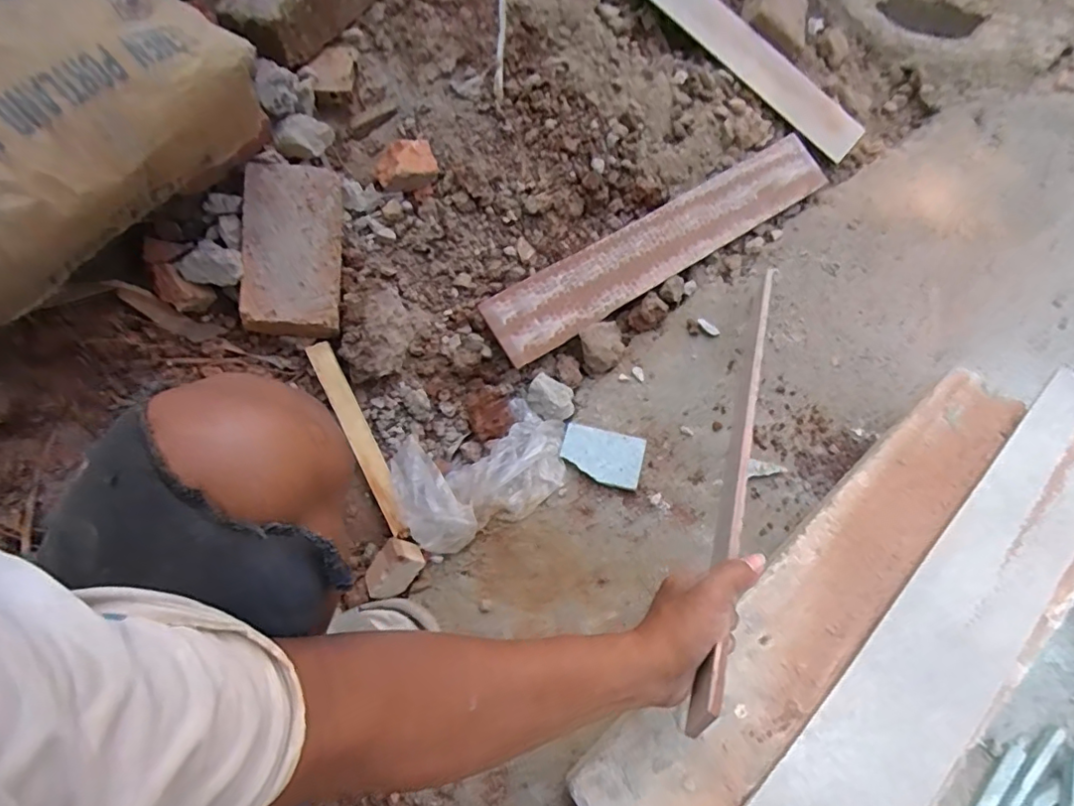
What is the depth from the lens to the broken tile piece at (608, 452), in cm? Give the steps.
Edges: (560, 447), (642, 466)
Real size across the view: about 10.4 cm
Size in pixels = sqrt((642 - 560)^2 + (466 - 447)^2) = 84 px
Focal length: about 560 px
Distance from the camera = focal length * real size / size in pixels = 560 * 10.4 / 84 = 69.3 cm
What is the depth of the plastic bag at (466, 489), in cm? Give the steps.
Edges: (394, 492), (564, 434)
Real size across the view: about 21.6 cm
Size in pixels = sqrt((564 - 394)^2 + (492 - 434)^2) = 180 px
Distance from the camera = focal length * real size / size in pixels = 560 * 21.6 / 180 = 67.2 cm
